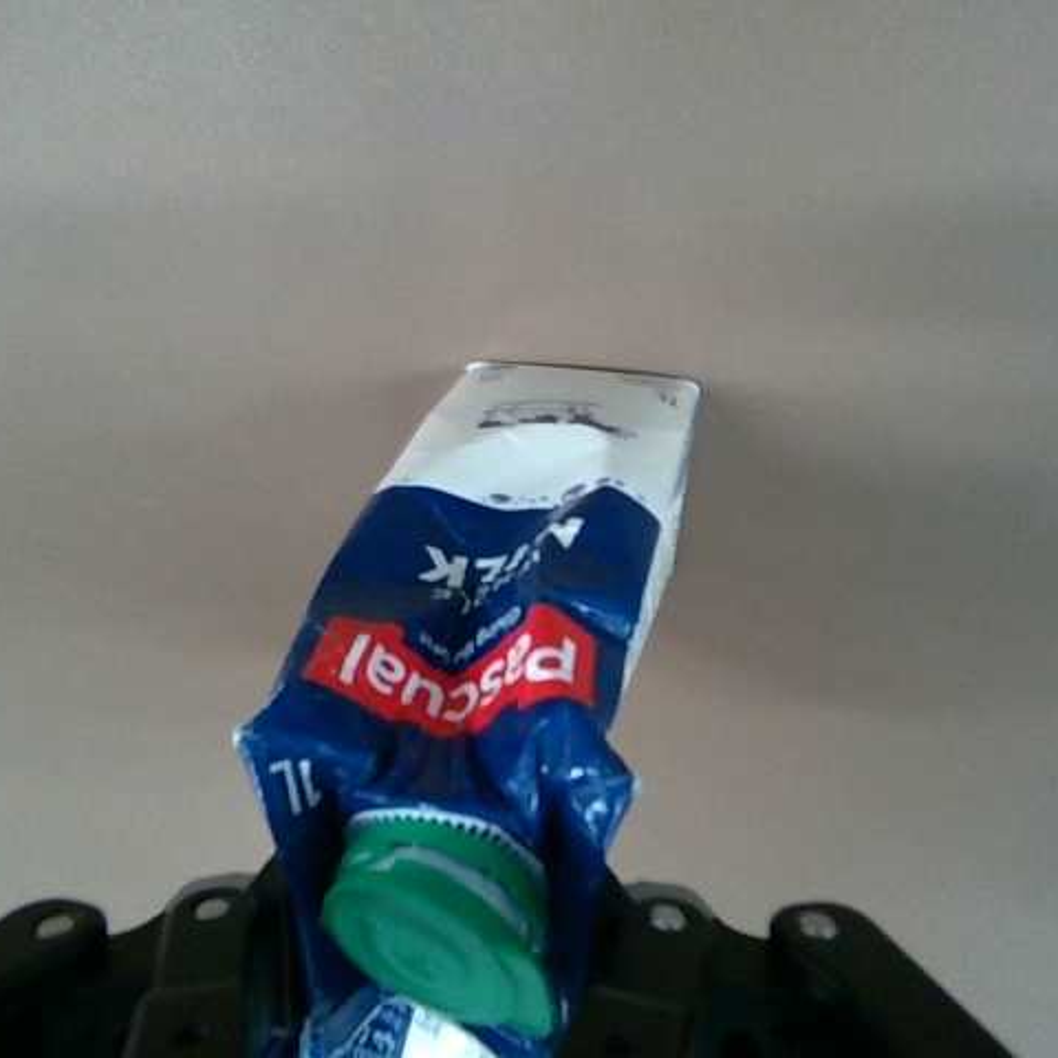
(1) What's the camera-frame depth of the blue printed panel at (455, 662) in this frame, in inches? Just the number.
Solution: 5.0
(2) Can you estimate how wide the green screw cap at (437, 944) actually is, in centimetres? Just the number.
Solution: 2.7
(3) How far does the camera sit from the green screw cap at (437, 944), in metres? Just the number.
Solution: 0.103
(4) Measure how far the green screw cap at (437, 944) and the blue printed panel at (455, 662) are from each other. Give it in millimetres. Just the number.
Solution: 39
